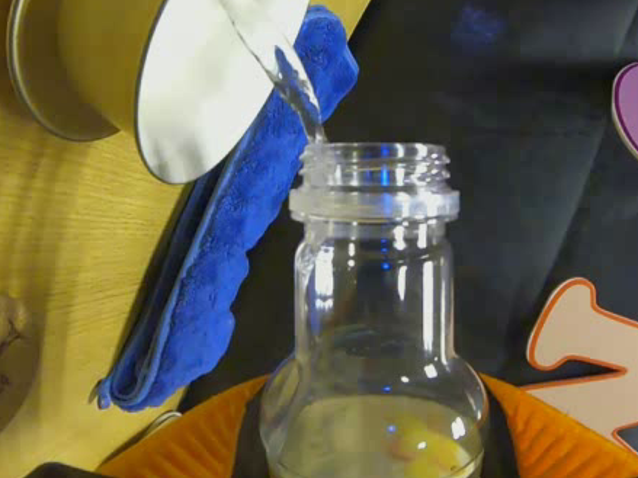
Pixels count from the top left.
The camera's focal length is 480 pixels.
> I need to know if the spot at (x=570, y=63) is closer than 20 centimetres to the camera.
no
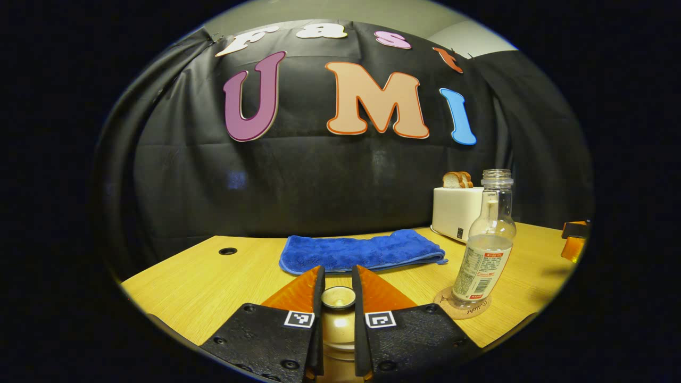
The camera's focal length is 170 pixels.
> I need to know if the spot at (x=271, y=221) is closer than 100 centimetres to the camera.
yes
